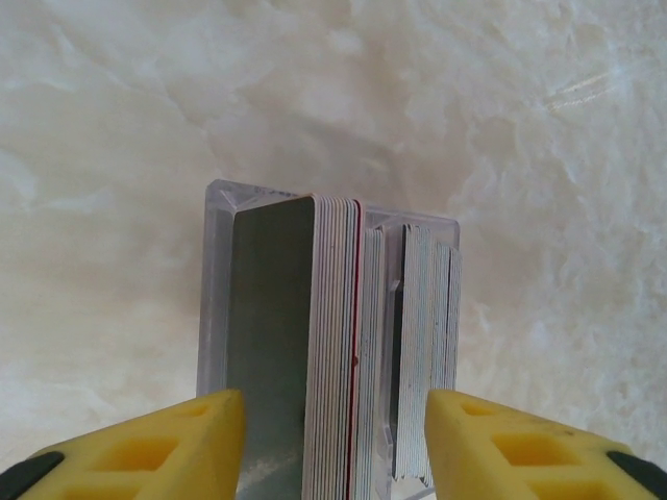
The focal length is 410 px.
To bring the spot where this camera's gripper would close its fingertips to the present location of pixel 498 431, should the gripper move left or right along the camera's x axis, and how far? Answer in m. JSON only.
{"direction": "right", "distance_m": 0.028}

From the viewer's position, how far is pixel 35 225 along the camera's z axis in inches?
5.26

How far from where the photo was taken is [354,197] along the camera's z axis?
19.1 cm

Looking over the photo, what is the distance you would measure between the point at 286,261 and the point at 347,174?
0.299ft

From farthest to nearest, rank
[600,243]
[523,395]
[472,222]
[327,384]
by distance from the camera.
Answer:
[600,243] → [523,395] → [472,222] → [327,384]

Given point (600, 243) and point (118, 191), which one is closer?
point (118, 191)

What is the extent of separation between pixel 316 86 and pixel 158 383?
13.9cm

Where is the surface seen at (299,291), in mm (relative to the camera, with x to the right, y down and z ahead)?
(-8, 9, 102)

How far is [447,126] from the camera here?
21.8 cm

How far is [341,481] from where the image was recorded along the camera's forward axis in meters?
0.097

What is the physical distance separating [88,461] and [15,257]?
100 mm

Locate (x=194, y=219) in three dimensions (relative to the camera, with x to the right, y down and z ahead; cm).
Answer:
(-5.4, -1.4, 15.7)

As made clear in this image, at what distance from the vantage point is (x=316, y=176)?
0.596 feet

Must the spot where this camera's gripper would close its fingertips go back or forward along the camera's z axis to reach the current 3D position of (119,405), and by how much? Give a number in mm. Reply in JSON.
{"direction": "forward", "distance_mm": 52}

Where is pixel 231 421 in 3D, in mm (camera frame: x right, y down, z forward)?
(-21, 34, 84)

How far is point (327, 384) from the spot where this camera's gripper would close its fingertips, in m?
0.007

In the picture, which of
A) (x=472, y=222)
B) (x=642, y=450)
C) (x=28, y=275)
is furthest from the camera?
(x=642, y=450)

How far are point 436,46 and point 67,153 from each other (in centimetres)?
18.0

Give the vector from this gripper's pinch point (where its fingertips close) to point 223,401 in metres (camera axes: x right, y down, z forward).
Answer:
(-0.023, -0.006, -0.011)

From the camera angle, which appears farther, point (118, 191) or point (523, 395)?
point (523, 395)

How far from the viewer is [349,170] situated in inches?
7.47

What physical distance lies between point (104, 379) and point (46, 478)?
3.71 inches

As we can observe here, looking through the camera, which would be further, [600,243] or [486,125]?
[600,243]

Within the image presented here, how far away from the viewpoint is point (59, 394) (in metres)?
0.137

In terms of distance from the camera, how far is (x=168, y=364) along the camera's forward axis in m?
0.153

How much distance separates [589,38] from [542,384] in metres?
0.237

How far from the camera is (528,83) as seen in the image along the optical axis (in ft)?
0.819
